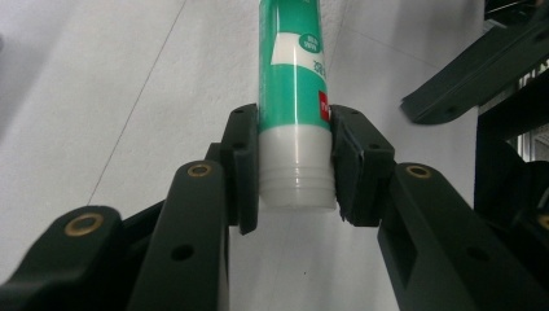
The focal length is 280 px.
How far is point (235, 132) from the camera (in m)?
0.08
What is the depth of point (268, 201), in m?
0.08
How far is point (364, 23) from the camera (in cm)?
18.6
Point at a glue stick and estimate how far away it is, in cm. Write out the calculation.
Position in the image: (295, 169)
Edges: (259, 104), (328, 104)
Size in the image = 328 - 259 = 69 px
Actual size ≈ 2.1 cm
Depth = focal length * actual size / size in the image = 280 * 2.1 / 69 = 8.5 cm
